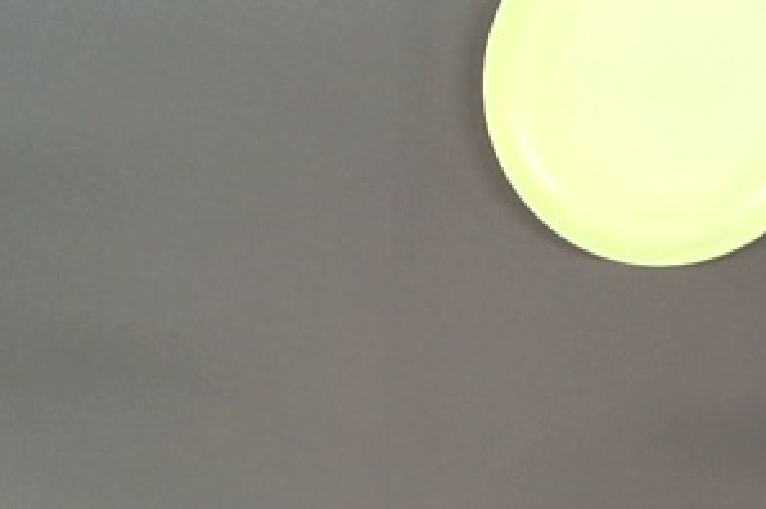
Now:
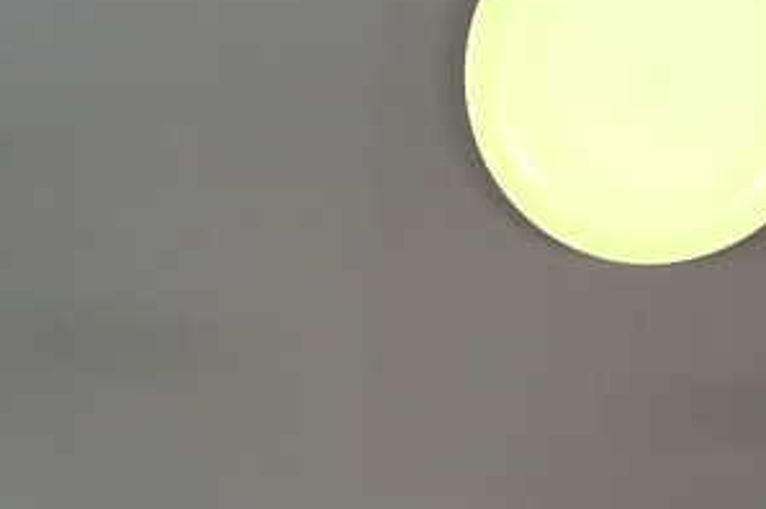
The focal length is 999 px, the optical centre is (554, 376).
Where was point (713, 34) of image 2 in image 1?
[722, 44]
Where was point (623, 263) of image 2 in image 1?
[633, 265]
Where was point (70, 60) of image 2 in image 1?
[99, 64]
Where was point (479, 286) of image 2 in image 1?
[492, 288]
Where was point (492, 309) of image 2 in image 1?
[504, 311]
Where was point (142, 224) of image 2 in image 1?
[165, 225]
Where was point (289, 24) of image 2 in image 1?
[312, 31]
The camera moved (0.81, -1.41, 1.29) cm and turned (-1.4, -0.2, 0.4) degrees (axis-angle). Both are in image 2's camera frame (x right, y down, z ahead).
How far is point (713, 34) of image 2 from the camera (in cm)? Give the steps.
In image 1: (722, 44)
Lens distortion: small
Corrected for the turn = (722, 44) rotated by (1.4, 0.2, -0.4) degrees = (725, 15)
Disparity in y = 15 - 34 = -19 px
Pixels from centre = 15 - 376 = -361 px
Depth = (focal length · move down - pixels from centre · move ahead) / disparity = (999 · (-1.41) - (-361) · 1.29) / (-19) = (-1408.59 - (-465.69)) / (-19) = -942.9 / (-19) = 49.6 cm
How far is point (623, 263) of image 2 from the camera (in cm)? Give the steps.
In image 1: (633, 265)
Lens distortion: small
Corrected for the turn = (633, 265) rotated by (1.4, 0.2, -0.4) degrees = (636, 240)
Disparity in y = 240 - 263 = -23 px
Pixels from centre = 240 - 376 = -136 px
Depth = (focal length · move down - pixels from centre · move ahead) / disparity = (999 · (-1.41) - (-136) · 1.29) / (-23) = (-1408.59 - (-175.44)) / (-23) = -1233.15 / (-23) = 53.6 cm
